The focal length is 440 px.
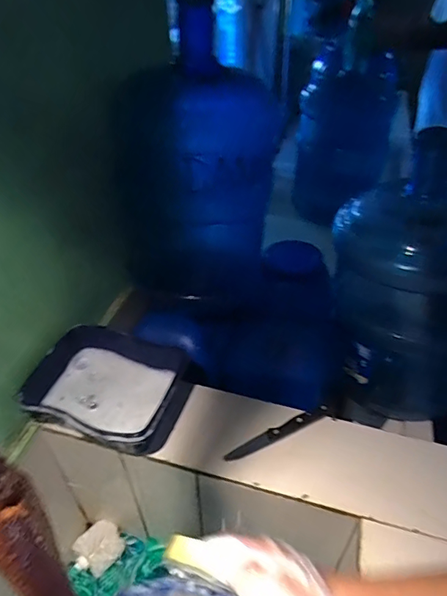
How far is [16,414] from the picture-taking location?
0.630 m

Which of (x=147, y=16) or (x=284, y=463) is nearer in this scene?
(x=284, y=463)

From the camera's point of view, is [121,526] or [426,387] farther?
[121,526]

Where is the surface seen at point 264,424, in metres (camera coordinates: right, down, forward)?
(0.060, 0.184, 0.638)

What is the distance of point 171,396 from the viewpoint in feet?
1.935

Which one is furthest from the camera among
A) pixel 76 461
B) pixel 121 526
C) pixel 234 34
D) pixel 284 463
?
pixel 234 34

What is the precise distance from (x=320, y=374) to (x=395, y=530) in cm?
30.7

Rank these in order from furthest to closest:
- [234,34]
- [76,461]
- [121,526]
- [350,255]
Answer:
[234,34], [121,526], [76,461], [350,255]

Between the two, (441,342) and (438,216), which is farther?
(441,342)

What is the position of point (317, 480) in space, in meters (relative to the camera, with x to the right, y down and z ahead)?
(0.125, 0.243, 0.584)

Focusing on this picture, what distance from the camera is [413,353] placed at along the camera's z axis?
710mm

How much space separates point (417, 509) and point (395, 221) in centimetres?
39.7

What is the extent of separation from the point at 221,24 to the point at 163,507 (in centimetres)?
194.5

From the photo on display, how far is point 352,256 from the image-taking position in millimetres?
674

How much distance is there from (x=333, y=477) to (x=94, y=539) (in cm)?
49.3

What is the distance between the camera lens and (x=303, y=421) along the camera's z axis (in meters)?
0.646

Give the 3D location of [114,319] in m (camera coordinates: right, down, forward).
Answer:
(-0.201, 0.040, 0.808)

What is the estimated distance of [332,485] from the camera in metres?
0.581

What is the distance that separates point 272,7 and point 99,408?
155.4 centimetres

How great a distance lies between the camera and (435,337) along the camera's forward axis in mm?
680

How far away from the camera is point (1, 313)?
0.617 meters

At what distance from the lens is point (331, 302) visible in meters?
0.810

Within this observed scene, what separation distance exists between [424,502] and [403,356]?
0.796 ft
